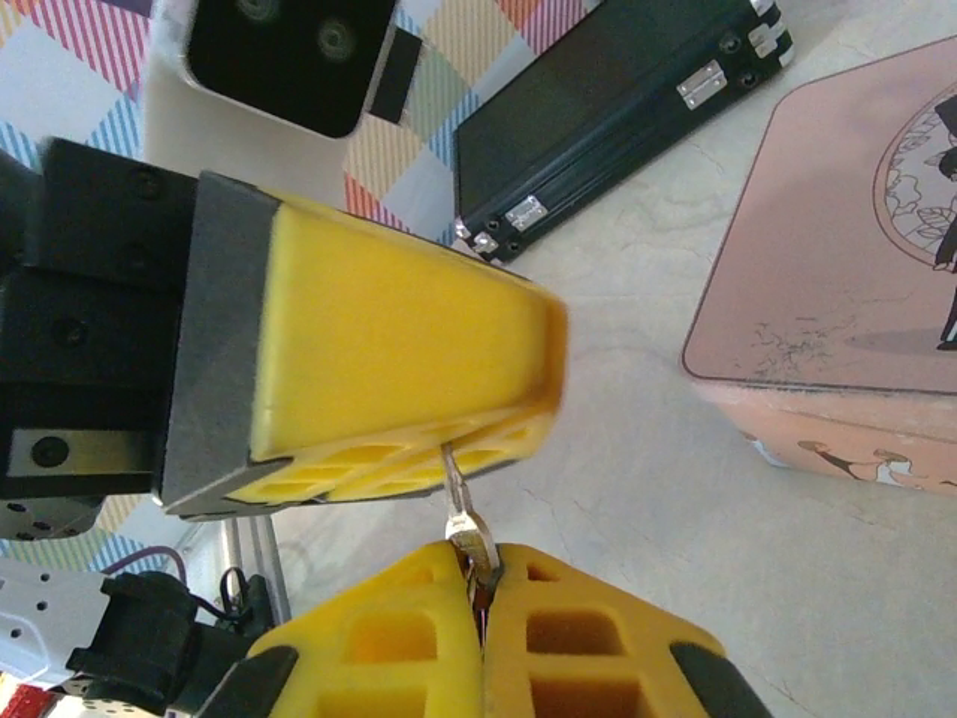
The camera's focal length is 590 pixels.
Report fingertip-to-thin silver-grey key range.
1.5 cm

